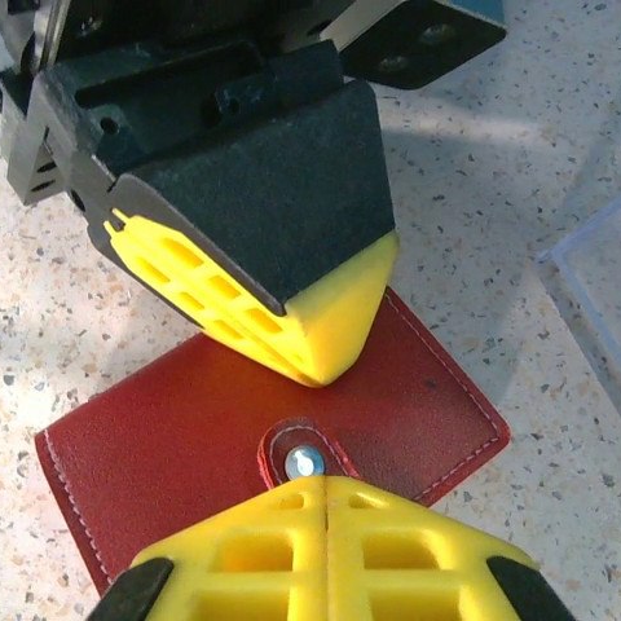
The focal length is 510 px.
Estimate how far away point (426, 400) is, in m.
0.135
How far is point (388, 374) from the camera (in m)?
0.137
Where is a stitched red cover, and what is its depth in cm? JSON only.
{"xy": [193, 434], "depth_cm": 13.0}
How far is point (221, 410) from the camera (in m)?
0.132
